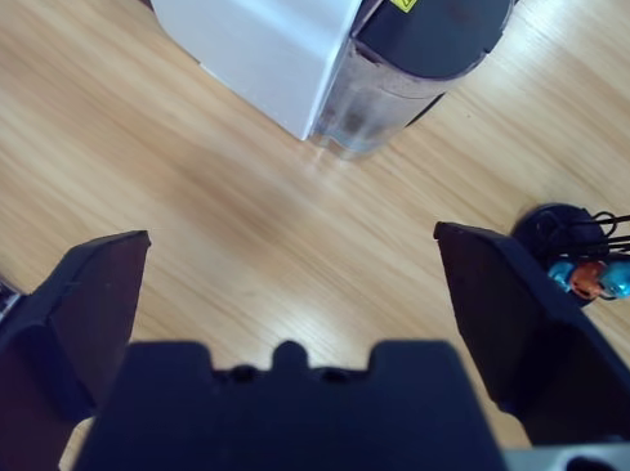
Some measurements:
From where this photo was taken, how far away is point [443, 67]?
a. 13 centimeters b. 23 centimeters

b. 23 centimeters

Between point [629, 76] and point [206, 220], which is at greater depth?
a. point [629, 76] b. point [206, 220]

a. point [629, 76]

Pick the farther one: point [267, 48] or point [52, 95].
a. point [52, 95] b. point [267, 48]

a. point [52, 95]

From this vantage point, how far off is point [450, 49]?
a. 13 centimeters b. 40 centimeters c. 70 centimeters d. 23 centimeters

d. 23 centimeters

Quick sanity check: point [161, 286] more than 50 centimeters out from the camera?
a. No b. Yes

a. No

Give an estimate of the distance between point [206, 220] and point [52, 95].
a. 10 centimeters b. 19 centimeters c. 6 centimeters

b. 19 centimeters

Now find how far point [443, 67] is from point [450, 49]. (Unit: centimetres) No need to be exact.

1 centimeter

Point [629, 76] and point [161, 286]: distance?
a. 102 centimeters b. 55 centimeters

b. 55 centimeters

